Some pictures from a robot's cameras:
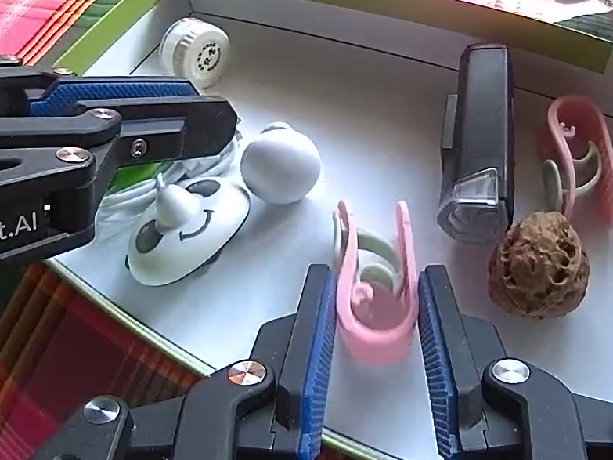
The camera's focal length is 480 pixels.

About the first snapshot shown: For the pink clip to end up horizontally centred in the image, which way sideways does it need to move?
left

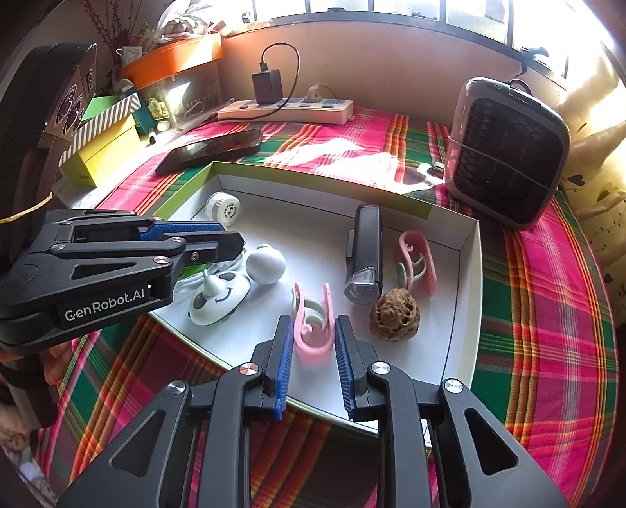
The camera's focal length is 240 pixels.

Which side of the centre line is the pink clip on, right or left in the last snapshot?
right

